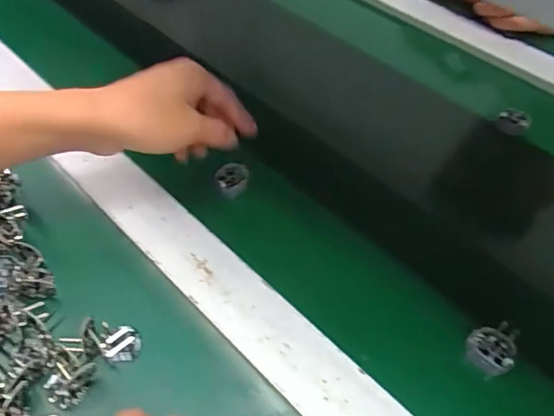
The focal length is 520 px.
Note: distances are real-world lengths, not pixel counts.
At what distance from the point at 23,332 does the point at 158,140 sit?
156 mm

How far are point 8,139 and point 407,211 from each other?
0.82 metres

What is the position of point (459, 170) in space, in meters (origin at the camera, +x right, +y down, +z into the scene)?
(0.327, -0.069, 0.975)

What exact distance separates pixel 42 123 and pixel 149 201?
11.3 cm

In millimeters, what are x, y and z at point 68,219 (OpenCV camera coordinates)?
(-163, 9, 397)

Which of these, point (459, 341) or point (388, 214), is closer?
point (459, 341)

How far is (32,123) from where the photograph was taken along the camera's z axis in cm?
32.5

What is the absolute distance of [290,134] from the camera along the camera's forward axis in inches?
38.52

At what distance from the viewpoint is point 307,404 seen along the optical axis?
332 mm

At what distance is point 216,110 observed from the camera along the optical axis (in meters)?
0.42

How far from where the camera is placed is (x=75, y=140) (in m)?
0.35

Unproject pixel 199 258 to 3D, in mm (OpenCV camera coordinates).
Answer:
(-58, 38, 388)

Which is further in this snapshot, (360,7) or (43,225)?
(360,7)

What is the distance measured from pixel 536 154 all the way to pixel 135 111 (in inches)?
30.18

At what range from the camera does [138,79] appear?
361mm

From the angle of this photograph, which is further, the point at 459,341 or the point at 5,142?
the point at 459,341

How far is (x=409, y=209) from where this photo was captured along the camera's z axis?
3.377 feet

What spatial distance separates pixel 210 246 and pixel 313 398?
0.425ft

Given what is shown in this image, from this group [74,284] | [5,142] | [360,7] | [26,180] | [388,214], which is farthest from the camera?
[388,214]

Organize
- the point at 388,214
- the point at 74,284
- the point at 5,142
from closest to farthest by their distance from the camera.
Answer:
the point at 5,142, the point at 74,284, the point at 388,214

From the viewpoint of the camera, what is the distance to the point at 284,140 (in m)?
0.99

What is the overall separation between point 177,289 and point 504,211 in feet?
2.49

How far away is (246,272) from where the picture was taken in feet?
1.26
